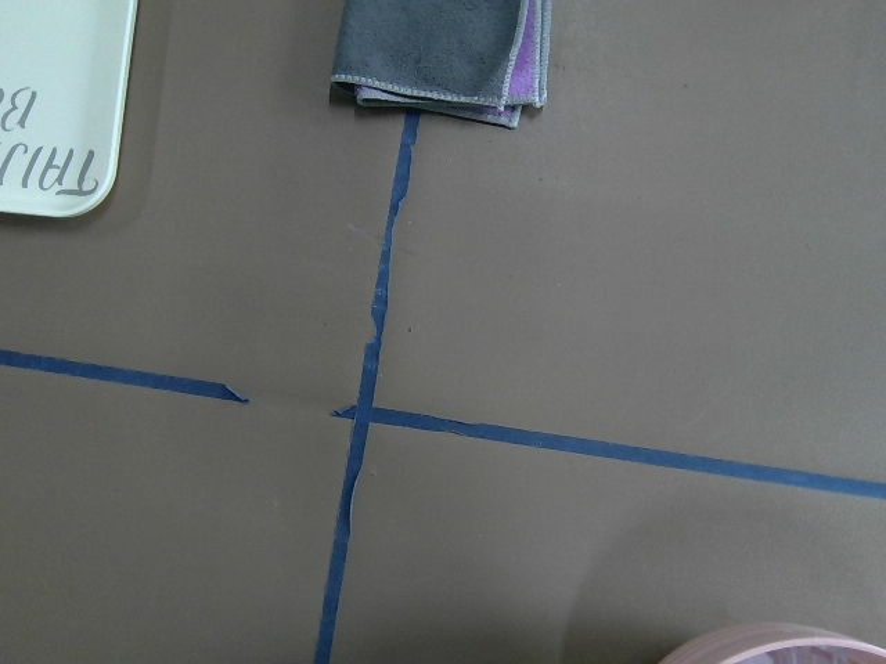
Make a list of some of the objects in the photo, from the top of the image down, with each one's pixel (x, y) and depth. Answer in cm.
gray folded cloth: [478, 60]; 41.1 cm
white tray: [64, 68]; 42.3 cm

